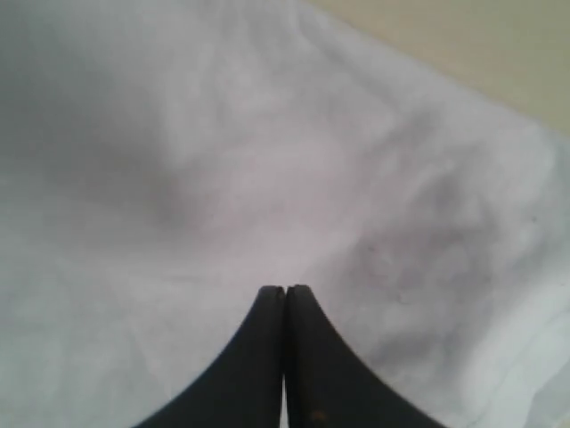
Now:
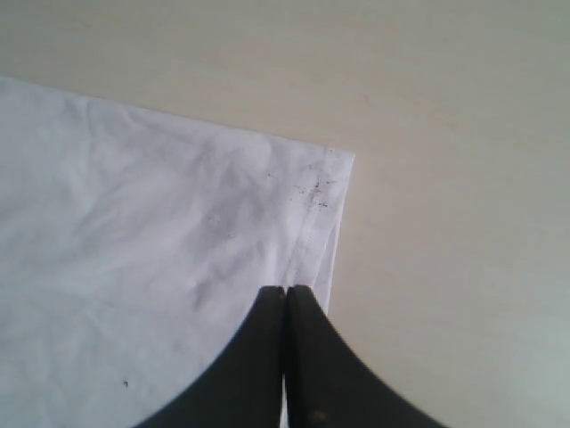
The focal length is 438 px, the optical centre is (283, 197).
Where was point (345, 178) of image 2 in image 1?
out of view
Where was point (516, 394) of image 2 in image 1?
out of view
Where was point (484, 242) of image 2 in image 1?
out of view
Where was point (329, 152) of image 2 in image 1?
out of view
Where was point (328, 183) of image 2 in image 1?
out of view
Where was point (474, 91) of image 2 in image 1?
out of view
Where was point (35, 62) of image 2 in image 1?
out of view
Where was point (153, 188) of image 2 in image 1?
[292, 165]
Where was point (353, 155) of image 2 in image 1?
out of view
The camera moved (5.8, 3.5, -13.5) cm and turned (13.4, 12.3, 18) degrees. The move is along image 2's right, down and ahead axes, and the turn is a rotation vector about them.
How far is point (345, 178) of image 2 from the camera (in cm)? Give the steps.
Same point in image 1: out of view, so can't triangulate
Estimated depth: about 29.9 cm
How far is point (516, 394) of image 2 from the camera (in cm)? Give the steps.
Same point in image 1: out of view, so can't triangulate
Estimated depth: about 28.4 cm
